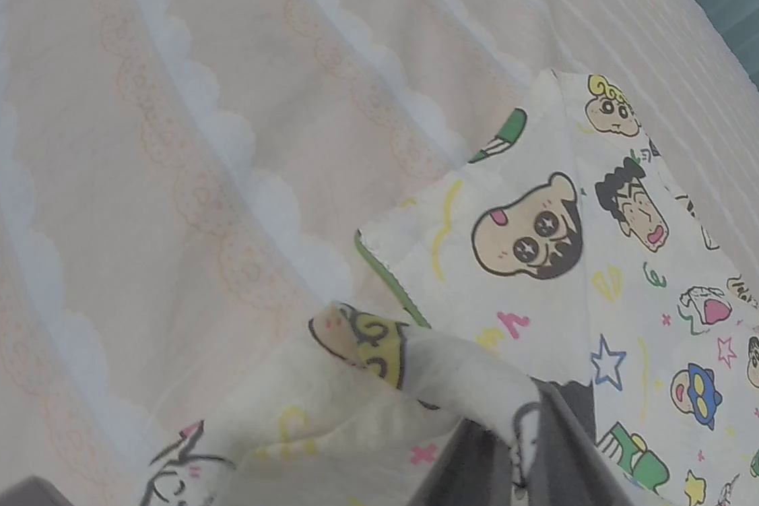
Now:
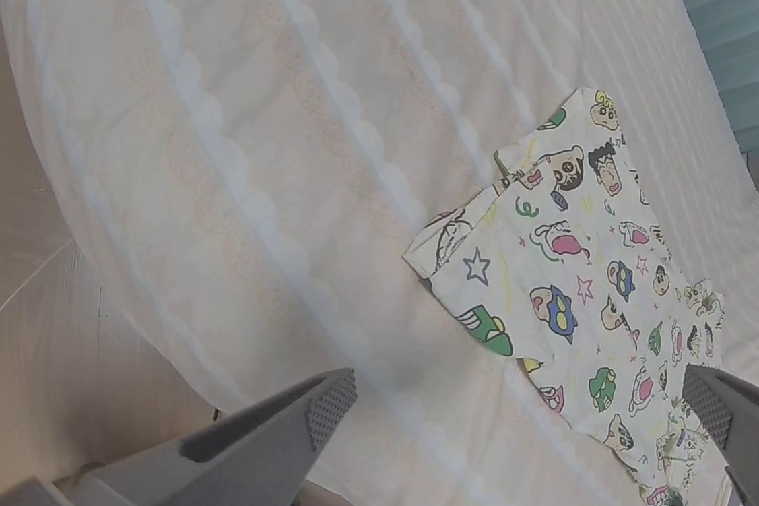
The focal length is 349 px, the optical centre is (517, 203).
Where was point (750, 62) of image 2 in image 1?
out of view
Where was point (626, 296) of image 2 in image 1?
[710, 421]
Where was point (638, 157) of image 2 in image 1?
[683, 174]
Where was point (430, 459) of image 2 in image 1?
out of view
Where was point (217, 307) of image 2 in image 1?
out of view
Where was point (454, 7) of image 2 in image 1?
out of view
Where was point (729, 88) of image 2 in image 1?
[756, 71]
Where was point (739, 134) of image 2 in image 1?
out of view
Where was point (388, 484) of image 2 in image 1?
out of view
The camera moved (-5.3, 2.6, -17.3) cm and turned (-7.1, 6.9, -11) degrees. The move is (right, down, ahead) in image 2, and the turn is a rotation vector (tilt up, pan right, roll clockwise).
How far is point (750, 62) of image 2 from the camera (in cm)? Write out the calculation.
Match in image 1: out of view, so can't triangulate
Depth ≈ 129.3 cm
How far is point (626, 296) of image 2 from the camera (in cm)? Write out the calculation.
Match in image 1: (710, 421)
Lens distortion: too large to triangulate
Depth ≈ 38.7 cm
